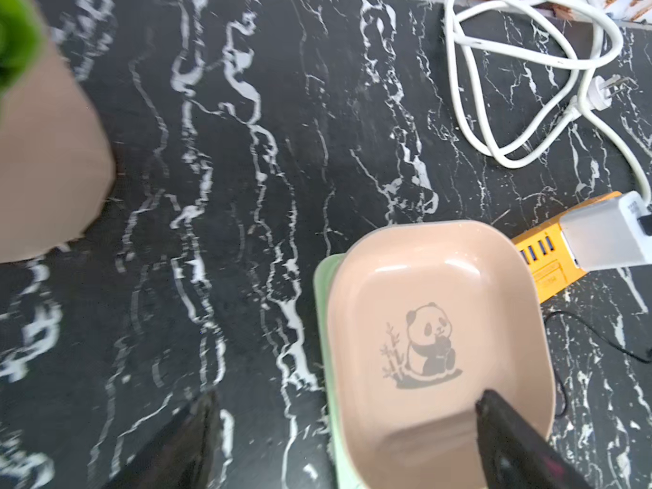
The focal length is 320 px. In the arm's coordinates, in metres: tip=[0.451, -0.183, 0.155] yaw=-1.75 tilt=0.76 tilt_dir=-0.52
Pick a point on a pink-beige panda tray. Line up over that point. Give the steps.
Pink-beige panda tray: at (437, 344)
Going straight down, the gripper lands at: (289, 351)
Offset right in the picture ≈ 0.098 m
Offset up in the picture ≈ 0.004 m
Picture right, in the arm's axes = (cos(yaw), sin(yaw)) = (cos(-1.75), sin(-1.75)) = (-0.178, -0.984)
Picture up, in the arm's axes = (-sin(yaw), cos(yaw)) = (0.984, -0.178)
Move = offset right × picture right + offset up × picture up = 0.098 × (-0.178, -0.984) + 0.004 × (0.984, -0.178) = (-0.014, -0.097) m
Target = tip + move = (0.451, -0.183) + (-0.014, -0.097) = (0.437, -0.280) m
Distance to move = √((-0.014)² + (-0.097)²) = 0.098 m
Already lined up (within 0.02 m)? 0.098 ≥ 0.02, so no
